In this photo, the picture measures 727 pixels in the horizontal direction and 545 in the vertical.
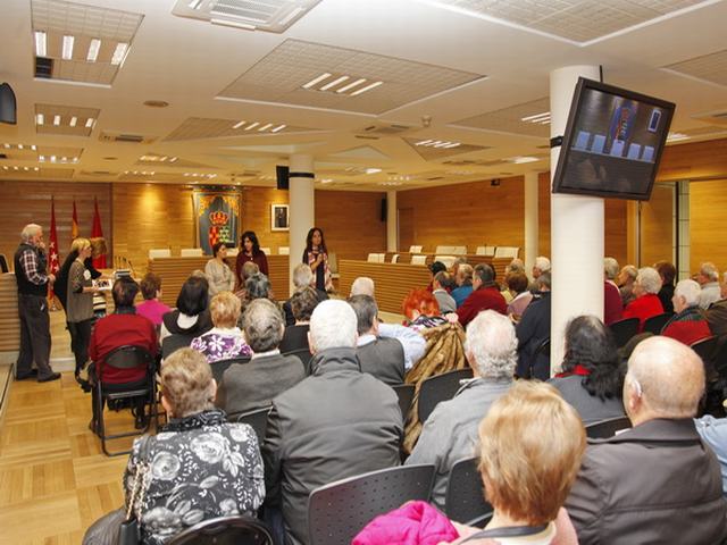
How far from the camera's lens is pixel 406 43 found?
4.30m

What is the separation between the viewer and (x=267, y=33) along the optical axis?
13.5 ft

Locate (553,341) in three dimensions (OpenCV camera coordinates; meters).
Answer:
(1.60, 0.58, 5.03)

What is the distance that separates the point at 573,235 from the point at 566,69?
1388 millimetres

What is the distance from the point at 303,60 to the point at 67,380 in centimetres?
443

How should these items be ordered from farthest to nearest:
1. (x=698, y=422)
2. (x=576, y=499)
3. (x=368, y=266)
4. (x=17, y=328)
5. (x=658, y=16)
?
(x=368, y=266) → (x=17, y=328) → (x=658, y=16) → (x=698, y=422) → (x=576, y=499)

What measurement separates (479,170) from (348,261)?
3711mm

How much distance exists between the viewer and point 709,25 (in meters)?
4.00

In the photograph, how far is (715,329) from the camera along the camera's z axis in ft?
15.7

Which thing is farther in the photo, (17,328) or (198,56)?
(17,328)

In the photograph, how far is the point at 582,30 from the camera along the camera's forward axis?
4094 millimetres

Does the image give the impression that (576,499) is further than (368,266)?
No

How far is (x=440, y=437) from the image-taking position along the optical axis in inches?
82.0

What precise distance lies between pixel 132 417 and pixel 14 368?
2340mm

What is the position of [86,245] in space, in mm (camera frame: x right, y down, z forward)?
(-3098, -299, 6715)

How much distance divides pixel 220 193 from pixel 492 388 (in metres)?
15.7

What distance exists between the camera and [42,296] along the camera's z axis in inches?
255

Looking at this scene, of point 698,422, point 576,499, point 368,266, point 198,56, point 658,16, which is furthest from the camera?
point 368,266

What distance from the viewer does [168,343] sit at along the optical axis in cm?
433

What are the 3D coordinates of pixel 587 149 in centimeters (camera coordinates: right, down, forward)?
(170, -94, 455)

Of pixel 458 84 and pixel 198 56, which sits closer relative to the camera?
pixel 198 56

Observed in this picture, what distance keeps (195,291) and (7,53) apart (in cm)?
229

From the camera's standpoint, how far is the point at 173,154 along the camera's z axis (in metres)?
10.5
